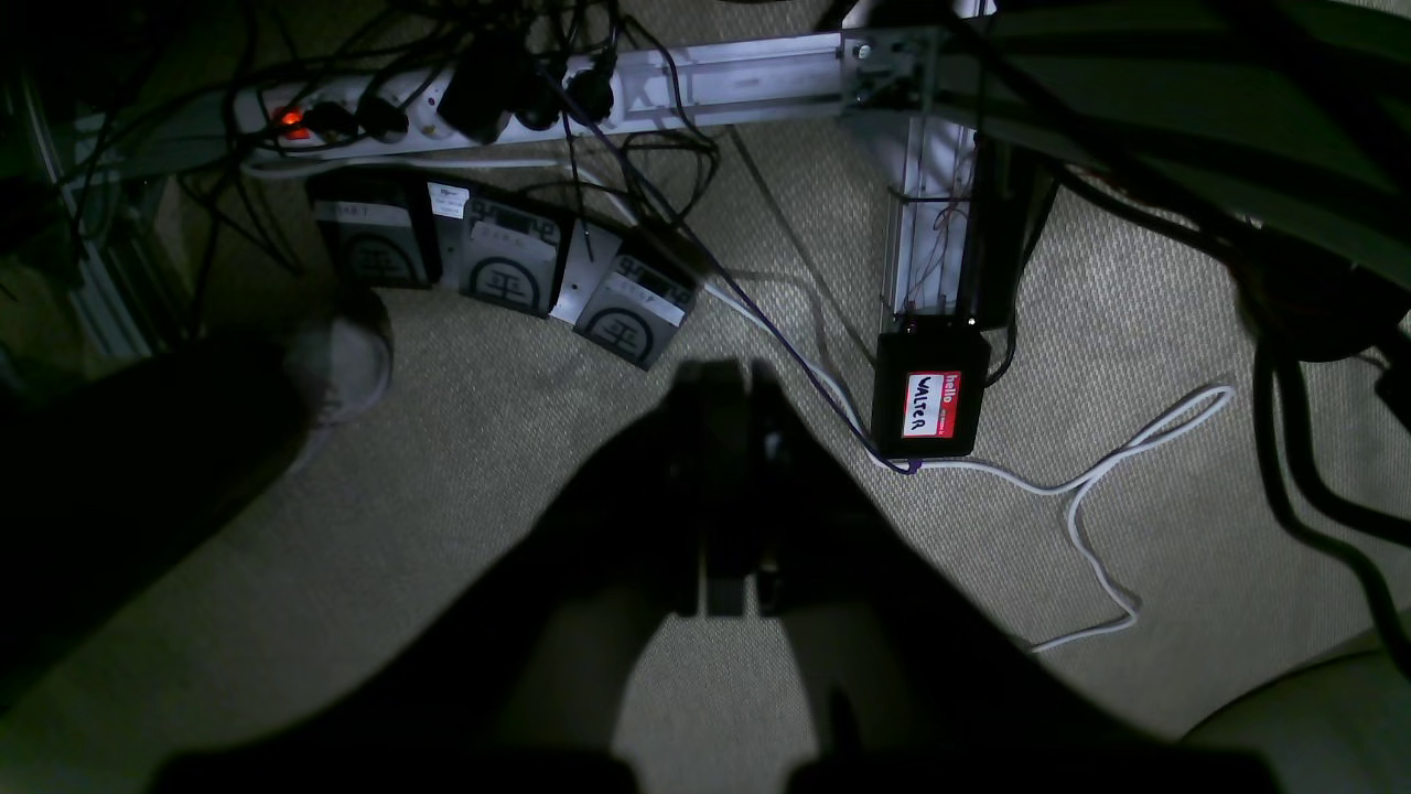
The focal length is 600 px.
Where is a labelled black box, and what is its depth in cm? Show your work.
Position in the image: (930, 397)
Edge pixels: (925, 459), (936, 324)
Apparent size = sqrt((936 - 925)^2 + (459 - 324)^2) = 135 px
True size: about 13.1 cm
Depth = focal length * true size / apparent size = 600 * 13.1 / 135 = 58.2 cm
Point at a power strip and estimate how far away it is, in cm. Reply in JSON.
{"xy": [441, 104], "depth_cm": 41.2}
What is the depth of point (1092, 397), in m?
0.675
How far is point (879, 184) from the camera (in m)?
0.531
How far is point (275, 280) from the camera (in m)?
0.586
